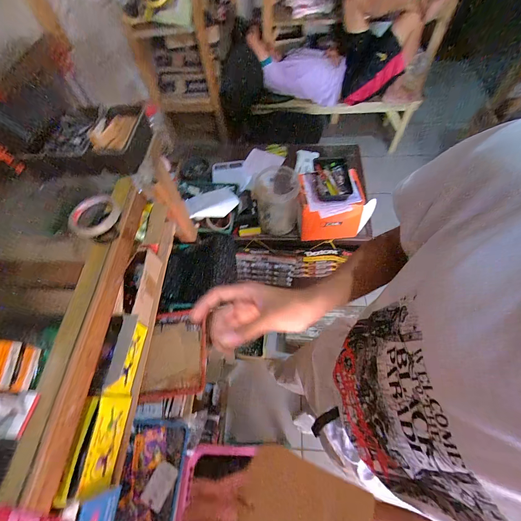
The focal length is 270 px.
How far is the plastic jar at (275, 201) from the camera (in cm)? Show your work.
Edge pixels: (275, 166), (275, 236)
Real span ~ 24.3 cm
Span in the image = 236 - 166 = 70 px
Distance from the camera = focal length * real span / span in the image = 270 * 24.3 / 70 = 93.7 cm
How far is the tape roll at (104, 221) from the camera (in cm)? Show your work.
Edge pixels: (68, 216), (120, 216)
Real span ~ 9.4 cm
Span in the image = 120 - 68 = 52 px
Distance from the camera = focal length * real span / span in the image = 270 * 9.4 / 52 = 48.8 cm
